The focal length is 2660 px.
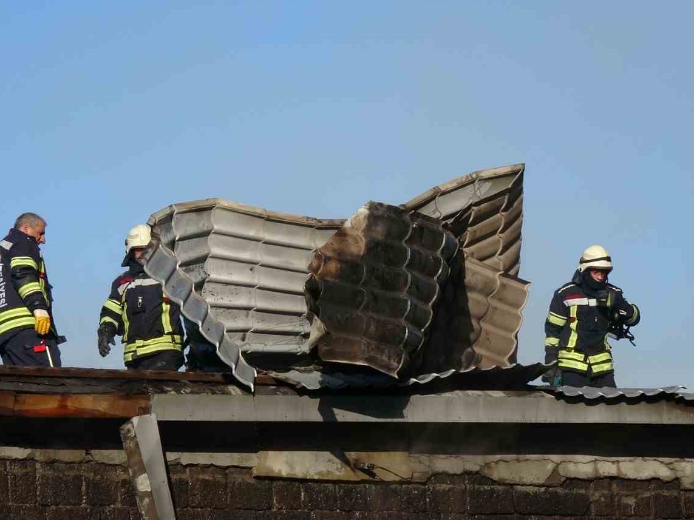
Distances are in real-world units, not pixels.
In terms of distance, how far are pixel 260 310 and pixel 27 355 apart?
2995 millimetres

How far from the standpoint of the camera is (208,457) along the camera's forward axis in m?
15.0

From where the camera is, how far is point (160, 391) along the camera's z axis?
1436 cm

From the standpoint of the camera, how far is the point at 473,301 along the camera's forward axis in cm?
1823

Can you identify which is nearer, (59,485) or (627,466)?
(59,485)

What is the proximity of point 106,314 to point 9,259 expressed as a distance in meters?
0.92

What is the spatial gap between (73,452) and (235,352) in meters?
1.12

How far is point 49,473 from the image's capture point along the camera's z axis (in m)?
14.2

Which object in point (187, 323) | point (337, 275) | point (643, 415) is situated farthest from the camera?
point (187, 323)

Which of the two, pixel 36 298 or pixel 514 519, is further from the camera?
pixel 36 298

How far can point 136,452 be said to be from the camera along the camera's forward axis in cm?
1416

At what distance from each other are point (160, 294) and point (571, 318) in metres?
4.44

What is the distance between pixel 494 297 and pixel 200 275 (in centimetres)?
208

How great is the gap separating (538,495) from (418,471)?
94 centimetres

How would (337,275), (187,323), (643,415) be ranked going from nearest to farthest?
1. (337,275)
2. (643,415)
3. (187,323)

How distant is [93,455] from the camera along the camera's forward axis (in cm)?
1445

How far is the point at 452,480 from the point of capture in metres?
16.0

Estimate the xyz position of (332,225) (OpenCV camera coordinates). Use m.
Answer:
(-0.10, -0.24, 18.09)

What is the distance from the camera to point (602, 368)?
23130 millimetres

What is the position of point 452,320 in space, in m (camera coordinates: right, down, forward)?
(0.72, 0.41, 18.00)

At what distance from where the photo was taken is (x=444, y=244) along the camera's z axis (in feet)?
51.1

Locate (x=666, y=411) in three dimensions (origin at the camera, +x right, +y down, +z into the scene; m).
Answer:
(1.97, 0.93, 16.33)

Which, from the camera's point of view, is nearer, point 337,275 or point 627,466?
point 337,275
